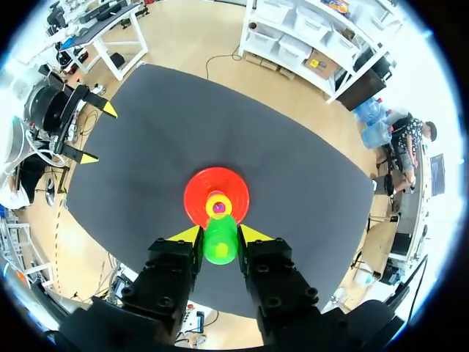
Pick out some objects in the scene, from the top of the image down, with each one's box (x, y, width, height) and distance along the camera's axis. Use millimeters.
1. white storage bin: [278, 35, 34, 32]; 956 mm
2. white shelf: [244, 43, 91, 53]; 1138 mm
3. cardboard box: [304, 49, 35, 30]; 1010 mm
4. cardboard box: [244, 53, 18, 12]; 1268 mm
5. cardboard box: [260, 59, 18, 12]; 1249 mm
6. cardboard box: [278, 67, 18, 13]; 1239 mm
7. red plate: [184, 167, 65, 61]; 395 mm

